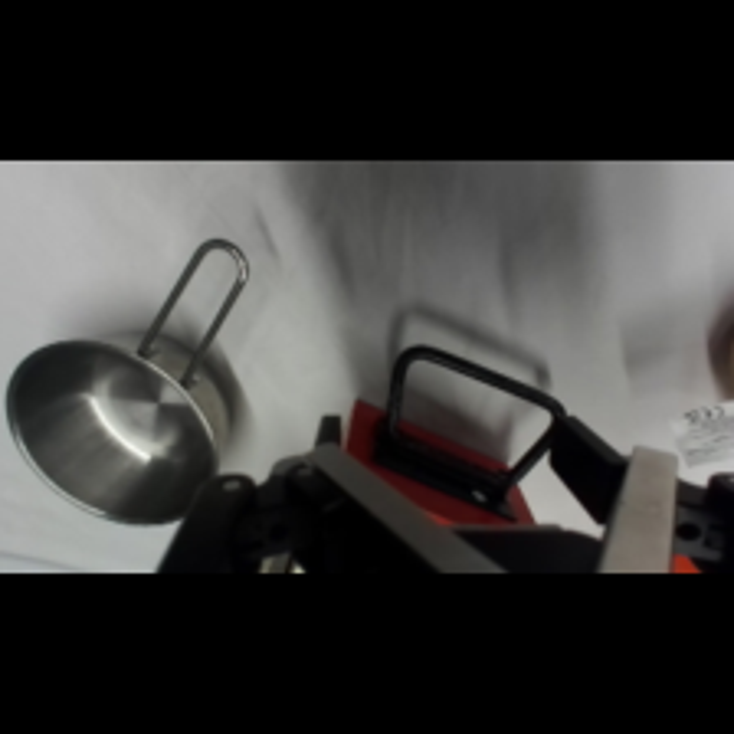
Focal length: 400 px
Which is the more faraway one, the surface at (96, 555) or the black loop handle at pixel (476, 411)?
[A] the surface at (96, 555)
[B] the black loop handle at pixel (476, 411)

[A] the surface at (96, 555)

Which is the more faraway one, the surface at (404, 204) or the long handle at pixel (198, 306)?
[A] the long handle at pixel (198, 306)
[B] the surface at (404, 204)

[A] the long handle at pixel (198, 306)

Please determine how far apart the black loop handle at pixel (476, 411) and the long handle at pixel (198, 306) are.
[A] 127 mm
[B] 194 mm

[B] 194 mm

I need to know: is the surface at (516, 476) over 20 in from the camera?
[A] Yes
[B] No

[B] No

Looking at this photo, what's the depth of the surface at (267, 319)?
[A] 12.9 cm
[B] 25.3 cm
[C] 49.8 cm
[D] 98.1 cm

[B] 25.3 cm

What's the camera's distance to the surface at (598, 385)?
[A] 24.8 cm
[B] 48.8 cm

[A] 24.8 cm

